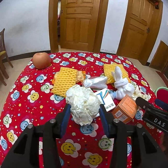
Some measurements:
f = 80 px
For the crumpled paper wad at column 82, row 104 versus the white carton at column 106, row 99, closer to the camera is the crumpled paper wad.
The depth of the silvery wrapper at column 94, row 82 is 20 centimetres.
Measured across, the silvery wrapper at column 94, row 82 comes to 3 centimetres.
